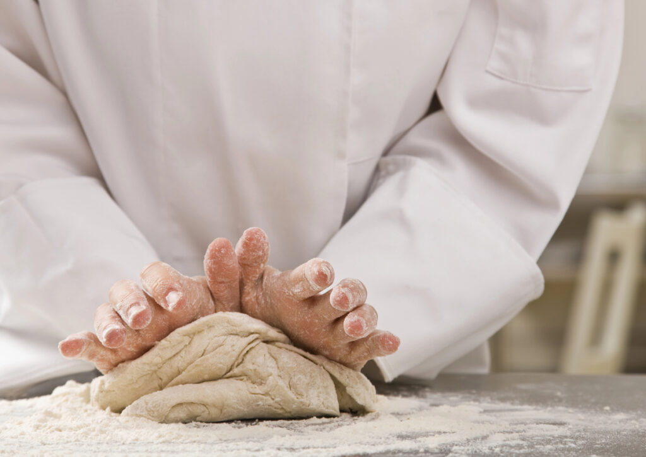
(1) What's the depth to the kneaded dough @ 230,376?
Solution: Around 90.5 centimetres
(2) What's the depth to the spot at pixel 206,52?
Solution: Around 102.6 centimetres
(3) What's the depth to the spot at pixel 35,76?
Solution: Around 107.9 centimetres
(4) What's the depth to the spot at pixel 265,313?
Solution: Around 92.7 centimetres
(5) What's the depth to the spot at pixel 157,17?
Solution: Around 102.4 centimetres
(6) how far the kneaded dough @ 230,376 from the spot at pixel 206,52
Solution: Around 34.0 centimetres
